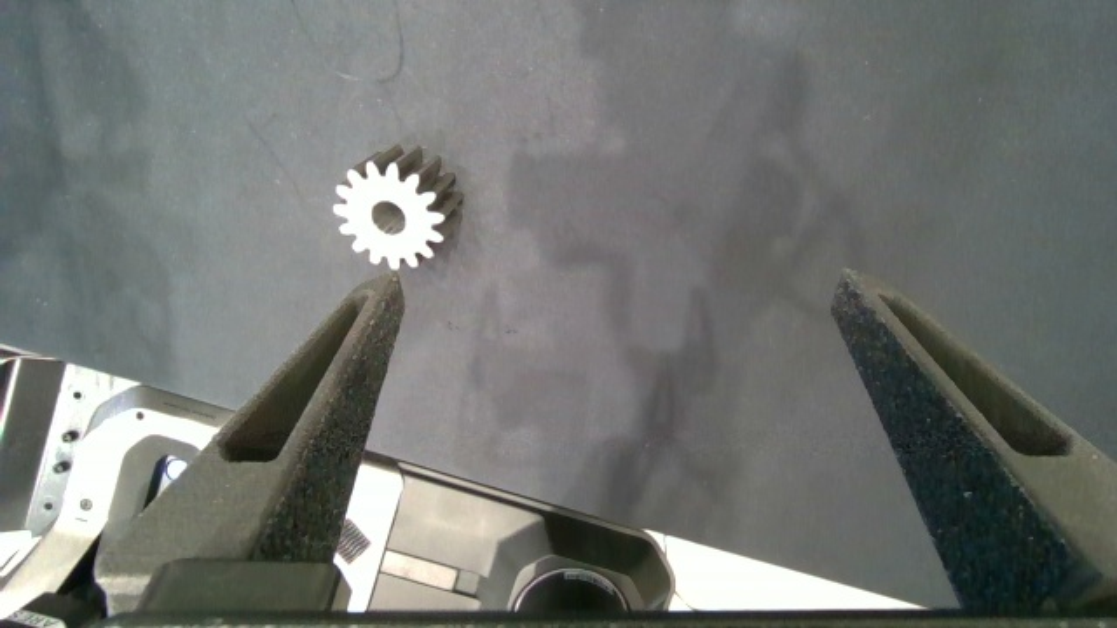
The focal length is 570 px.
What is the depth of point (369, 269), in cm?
29.7
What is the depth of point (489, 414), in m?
0.34
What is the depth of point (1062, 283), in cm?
25.3
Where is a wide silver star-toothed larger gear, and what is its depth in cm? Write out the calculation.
Pixel: (402, 199)
Opposite edges: (347, 172), (443, 236)
Size in the image = √((443 - 347)² + (236 - 172)²) = 115 px
True size ≈ 4.8 cm
Depth = focal length × true size / size in the image = 570 × 4.8 / 115 = 23.8 cm
